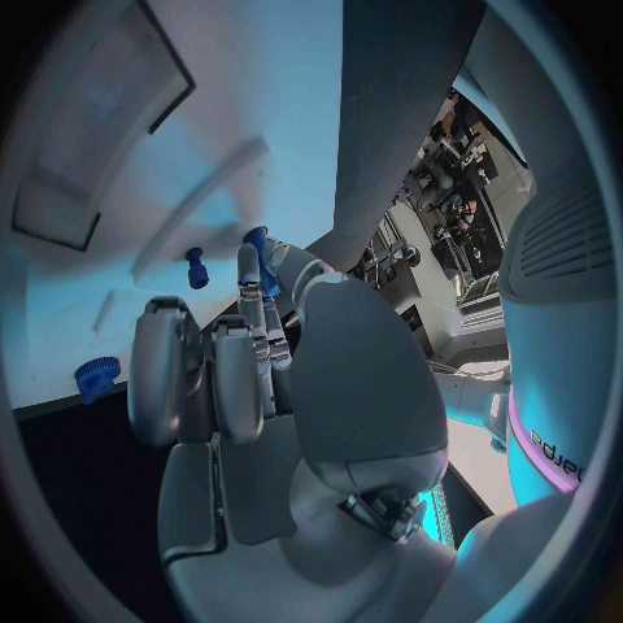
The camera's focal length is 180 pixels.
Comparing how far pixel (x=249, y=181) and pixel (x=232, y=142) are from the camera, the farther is pixel (x=249, y=181).
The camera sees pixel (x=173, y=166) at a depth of 0.055 m.
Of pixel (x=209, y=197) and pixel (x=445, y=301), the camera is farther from pixel (x=445, y=301).
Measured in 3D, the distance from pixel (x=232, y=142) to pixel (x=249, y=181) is 0.024 m.
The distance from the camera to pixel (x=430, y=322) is 2.873 m.
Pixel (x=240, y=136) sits 0.066 m from the camera.
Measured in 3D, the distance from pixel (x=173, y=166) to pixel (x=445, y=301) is 3.858 m.
